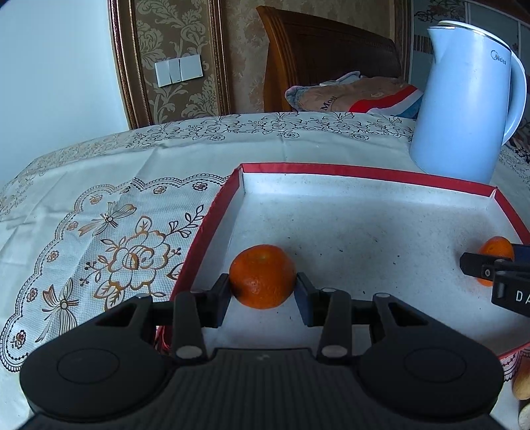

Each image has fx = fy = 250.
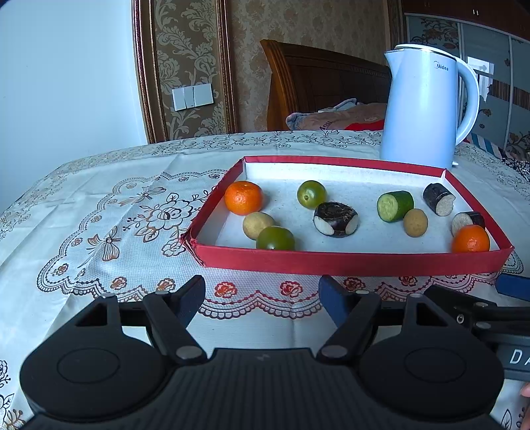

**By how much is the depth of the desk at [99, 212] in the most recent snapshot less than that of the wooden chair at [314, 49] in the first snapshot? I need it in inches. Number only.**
27.1

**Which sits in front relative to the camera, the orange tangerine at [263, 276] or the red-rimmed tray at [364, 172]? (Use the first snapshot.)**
orange tangerine

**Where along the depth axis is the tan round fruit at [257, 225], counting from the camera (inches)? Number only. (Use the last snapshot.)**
8.9

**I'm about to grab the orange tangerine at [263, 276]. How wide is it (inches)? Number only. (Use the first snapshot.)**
1.5

